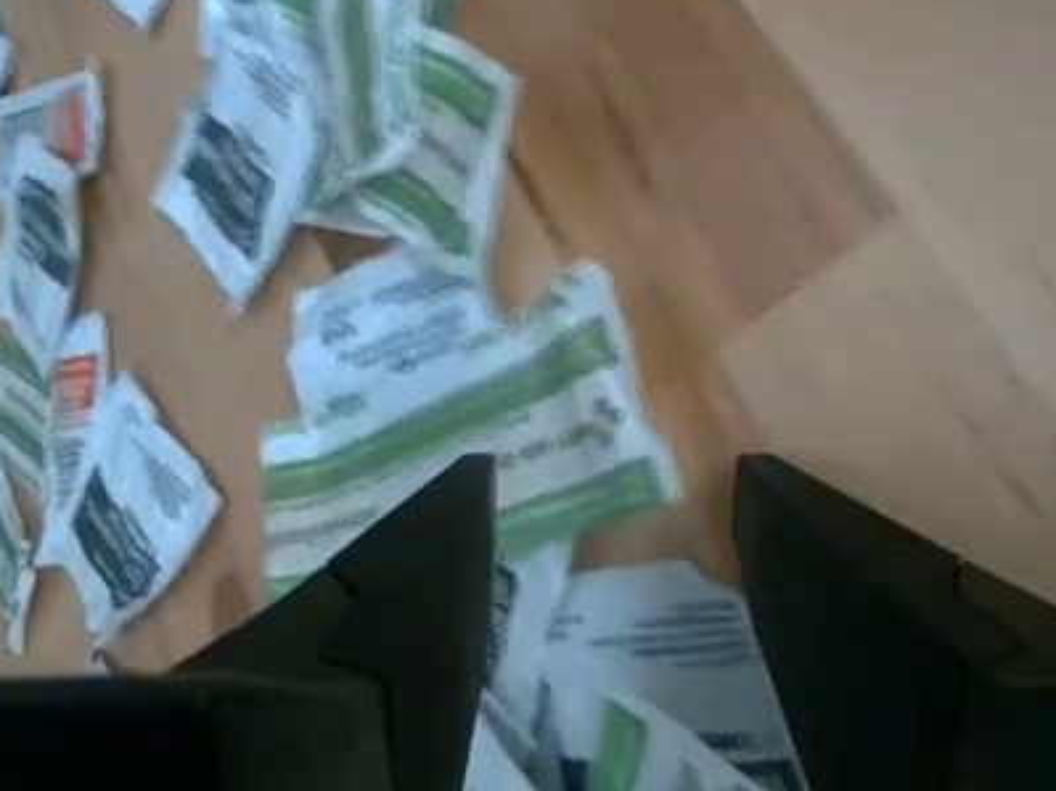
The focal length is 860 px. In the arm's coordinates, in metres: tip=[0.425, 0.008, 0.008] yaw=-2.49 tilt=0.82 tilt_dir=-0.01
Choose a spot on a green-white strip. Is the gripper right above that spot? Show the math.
Green-white strip: pixel (451, 435)
Going straight down, the gripper lands at: (668, 484)
Offset right in the image ≈ -0.037 m
Offset up in the image ≈ 0.006 m
Image right, in the arm's axes = (cos(yaw), sin(yaw)) = (cos(-2.49), sin(-2.49)) = (-0.795, -0.606)
Image up, in the arm's axes = (-sin(yaw), cos(yaw)) = (0.606, -0.795)
Move = offset right · image right + offset up · image up = -0.037 · (-0.795, -0.606) + 0.006 · (0.606, -0.795) = (0.033, 0.018) m
Goal = tip + move = (0.425, 0.008) + (0.033, 0.018) = (0.458, 0.026) m
Distance to move = √(0.033² + 0.018²) = 0.038 m
Lined up (within 0.02 m)? 0.038 ≥ 0.02, so no
